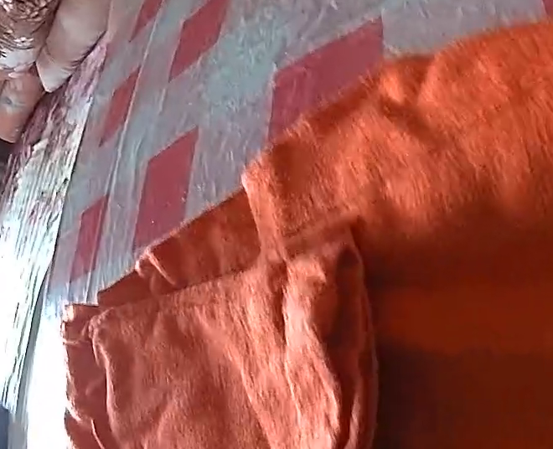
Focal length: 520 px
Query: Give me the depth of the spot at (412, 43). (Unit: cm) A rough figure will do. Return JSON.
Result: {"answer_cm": 16}
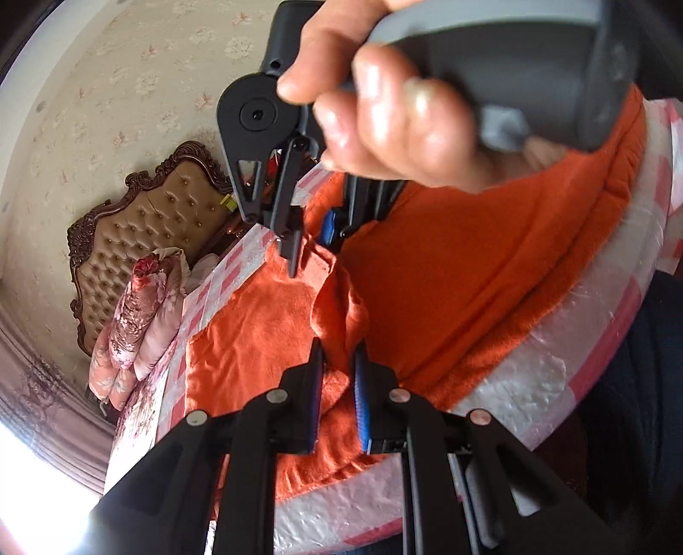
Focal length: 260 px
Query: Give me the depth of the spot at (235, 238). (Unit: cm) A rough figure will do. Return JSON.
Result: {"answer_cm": 145}
